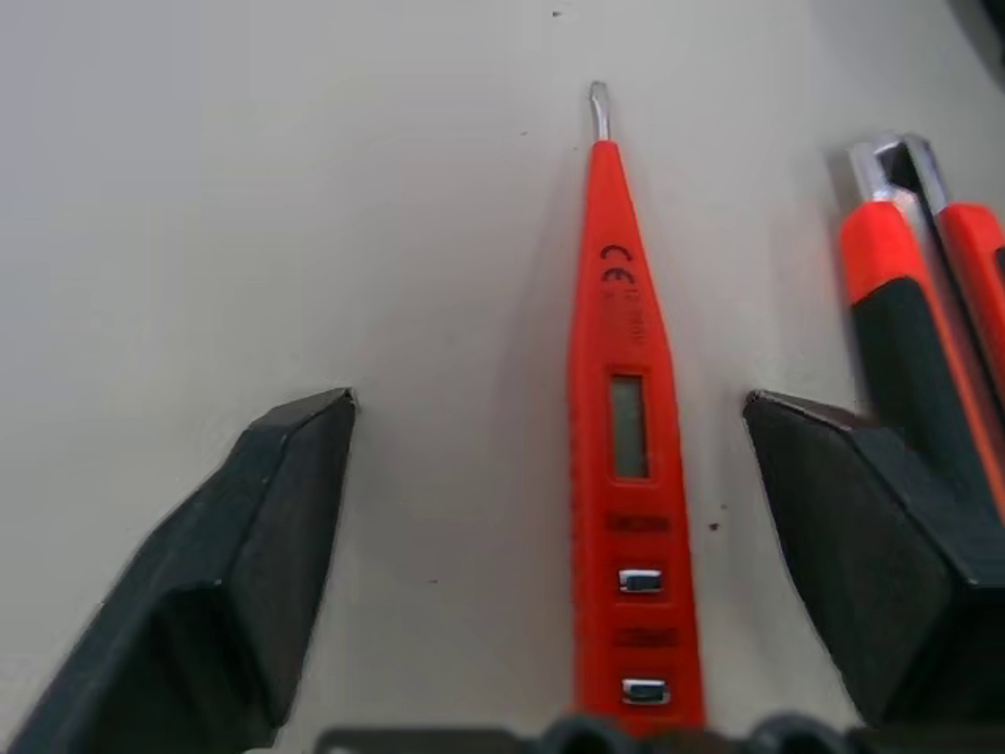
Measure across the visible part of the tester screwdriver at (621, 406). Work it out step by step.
Real size ≈ 1.7 cm
Opposite edges: (570, 411), (676, 402)
Size in the image = √((676 - 570)² + (411 - 402)²) = 106 px
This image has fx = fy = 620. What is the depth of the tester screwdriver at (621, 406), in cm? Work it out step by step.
Distance = focal length · real size / size in the image = 620 · 1.7 / 106 = 9.9 cm
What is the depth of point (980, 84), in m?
0.131
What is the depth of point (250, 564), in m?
0.063
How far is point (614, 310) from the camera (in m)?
0.103
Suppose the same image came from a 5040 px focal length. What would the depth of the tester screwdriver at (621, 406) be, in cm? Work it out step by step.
Distance = focal length · real size / size in the image = 5040 · 1.7 / 106 = 80.8 cm
